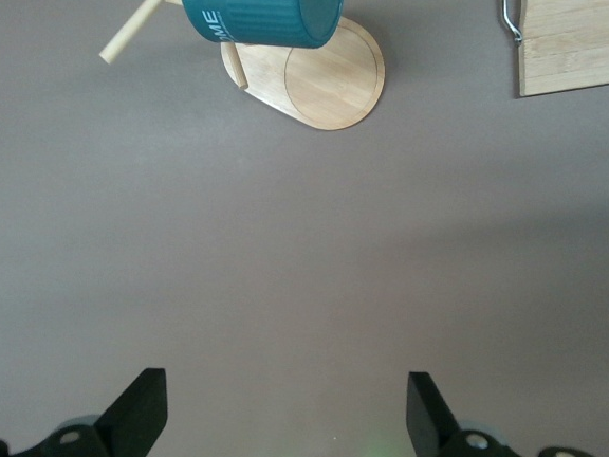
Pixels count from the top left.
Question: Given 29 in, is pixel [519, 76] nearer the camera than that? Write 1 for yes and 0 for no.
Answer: 1

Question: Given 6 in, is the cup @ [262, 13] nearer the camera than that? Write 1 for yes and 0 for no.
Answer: 0

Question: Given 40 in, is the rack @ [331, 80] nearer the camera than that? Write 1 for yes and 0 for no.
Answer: 1

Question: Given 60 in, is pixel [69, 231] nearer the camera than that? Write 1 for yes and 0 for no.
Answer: 1

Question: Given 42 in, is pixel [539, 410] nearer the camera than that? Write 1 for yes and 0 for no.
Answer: 1

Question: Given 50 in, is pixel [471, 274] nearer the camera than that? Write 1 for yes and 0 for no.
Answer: 1

